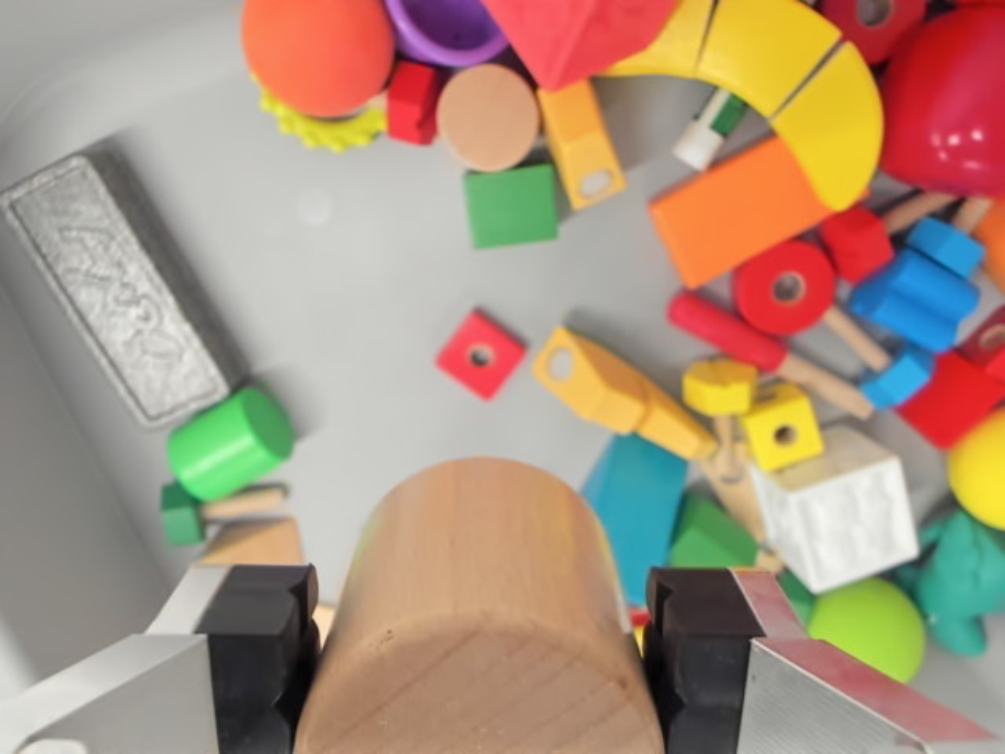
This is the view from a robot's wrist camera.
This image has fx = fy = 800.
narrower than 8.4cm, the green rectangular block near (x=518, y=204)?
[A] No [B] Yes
B

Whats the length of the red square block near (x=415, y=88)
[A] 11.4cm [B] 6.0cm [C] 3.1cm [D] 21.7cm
C

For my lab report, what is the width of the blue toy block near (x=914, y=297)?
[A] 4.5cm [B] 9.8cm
A

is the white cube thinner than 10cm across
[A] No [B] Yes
B

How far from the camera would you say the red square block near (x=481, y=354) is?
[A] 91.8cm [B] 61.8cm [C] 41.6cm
C

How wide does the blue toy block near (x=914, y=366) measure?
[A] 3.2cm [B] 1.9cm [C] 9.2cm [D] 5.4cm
B

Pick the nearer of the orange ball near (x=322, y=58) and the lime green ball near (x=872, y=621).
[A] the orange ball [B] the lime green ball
A

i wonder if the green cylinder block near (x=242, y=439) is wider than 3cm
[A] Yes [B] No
A

